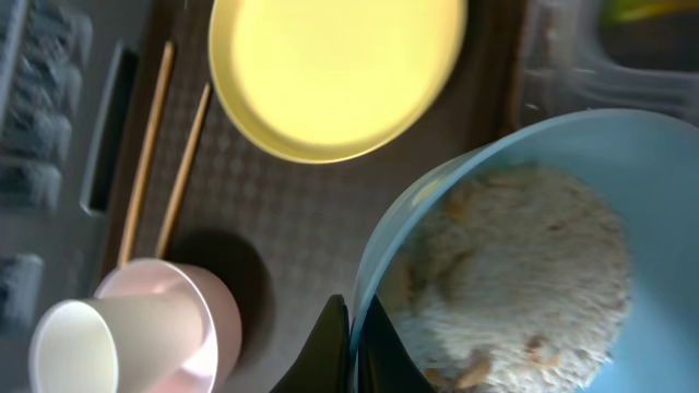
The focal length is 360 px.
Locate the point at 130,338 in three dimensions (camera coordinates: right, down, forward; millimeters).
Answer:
(-132, 89, 215)

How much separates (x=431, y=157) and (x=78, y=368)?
0.881 feet

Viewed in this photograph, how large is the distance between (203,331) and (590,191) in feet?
0.94

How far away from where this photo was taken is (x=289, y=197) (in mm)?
273

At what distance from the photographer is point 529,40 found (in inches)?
8.83

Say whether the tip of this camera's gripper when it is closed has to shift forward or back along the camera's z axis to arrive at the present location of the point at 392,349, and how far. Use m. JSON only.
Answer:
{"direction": "back", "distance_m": 0.031}

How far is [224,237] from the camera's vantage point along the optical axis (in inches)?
11.38

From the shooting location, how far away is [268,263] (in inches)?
10.84

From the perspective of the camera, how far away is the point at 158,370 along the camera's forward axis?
236 mm

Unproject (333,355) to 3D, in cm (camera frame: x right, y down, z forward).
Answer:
(-0.2, 2.8, 6.2)

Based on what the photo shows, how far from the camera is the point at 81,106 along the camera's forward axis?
0.925 ft

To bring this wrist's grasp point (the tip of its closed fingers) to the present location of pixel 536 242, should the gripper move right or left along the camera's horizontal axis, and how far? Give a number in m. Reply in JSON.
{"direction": "right", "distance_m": 0.067}

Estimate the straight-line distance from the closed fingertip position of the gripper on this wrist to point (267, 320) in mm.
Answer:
198

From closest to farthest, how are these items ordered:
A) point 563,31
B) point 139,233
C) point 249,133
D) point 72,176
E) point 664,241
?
point 664,241 < point 563,31 < point 249,133 < point 72,176 < point 139,233

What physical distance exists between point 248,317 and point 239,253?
50 millimetres

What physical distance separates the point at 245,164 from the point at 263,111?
0.04 m

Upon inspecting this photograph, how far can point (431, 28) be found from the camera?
0.23 meters

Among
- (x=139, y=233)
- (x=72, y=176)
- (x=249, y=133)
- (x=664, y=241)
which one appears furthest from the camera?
(x=139, y=233)

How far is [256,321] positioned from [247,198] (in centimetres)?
9.7

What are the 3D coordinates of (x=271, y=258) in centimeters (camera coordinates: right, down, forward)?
(-5.8, 4.9, 27.5)

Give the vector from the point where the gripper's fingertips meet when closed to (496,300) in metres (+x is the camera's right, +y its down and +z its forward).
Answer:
(0.053, 0.002, 0.029)

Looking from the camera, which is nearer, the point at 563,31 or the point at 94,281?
the point at 563,31

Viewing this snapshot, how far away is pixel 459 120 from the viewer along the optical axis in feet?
0.78

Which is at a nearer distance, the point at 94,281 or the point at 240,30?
the point at 240,30

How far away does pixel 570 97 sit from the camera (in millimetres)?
212

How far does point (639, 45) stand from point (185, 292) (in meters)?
0.35

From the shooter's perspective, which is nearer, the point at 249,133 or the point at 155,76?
the point at 249,133
